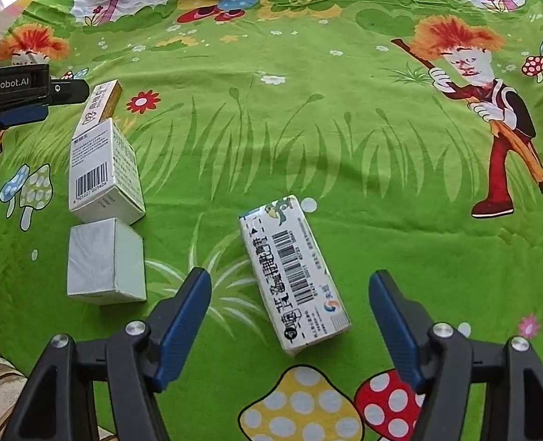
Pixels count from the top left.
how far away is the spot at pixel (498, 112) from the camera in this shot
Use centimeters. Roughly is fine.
19 cm

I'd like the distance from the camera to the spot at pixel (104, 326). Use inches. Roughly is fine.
6 in

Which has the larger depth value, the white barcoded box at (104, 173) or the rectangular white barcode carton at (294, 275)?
the white barcoded box

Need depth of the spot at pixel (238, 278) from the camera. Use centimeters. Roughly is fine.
16 cm

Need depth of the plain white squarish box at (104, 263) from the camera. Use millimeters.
134 mm

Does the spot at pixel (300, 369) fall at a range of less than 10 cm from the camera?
no

